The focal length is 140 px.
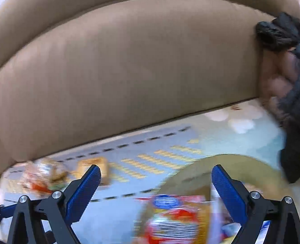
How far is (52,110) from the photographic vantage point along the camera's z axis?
29.2cm

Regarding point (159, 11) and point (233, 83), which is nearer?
point (159, 11)

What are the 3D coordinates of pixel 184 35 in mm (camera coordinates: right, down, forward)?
(77, -199, 267)

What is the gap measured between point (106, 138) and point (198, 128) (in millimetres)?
261

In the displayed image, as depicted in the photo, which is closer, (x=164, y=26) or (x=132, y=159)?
(x=164, y=26)

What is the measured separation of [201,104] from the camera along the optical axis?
38.4 centimetres

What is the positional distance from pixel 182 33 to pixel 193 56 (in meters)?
0.066

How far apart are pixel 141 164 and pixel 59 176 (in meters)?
0.209

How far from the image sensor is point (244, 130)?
1.116ft

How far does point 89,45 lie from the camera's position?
241mm

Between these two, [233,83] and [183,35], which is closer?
[183,35]

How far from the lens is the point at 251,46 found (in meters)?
0.295

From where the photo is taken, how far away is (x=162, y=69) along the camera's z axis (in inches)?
11.88

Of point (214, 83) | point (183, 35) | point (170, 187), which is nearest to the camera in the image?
point (170, 187)

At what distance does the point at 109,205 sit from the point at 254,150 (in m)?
0.384

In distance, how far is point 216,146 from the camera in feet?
1.043

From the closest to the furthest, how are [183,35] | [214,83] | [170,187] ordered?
[170,187] → [183,35] → [214,83]

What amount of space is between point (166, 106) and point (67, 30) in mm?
313

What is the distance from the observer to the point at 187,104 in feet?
1.219

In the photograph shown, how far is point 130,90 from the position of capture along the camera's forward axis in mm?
317

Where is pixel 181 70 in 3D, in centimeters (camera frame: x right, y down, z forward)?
(7.6, -12.6, 31.2)

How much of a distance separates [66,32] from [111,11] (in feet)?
0.355

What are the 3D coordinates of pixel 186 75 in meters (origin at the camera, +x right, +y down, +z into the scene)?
(0.090, -0.117, 0.322)
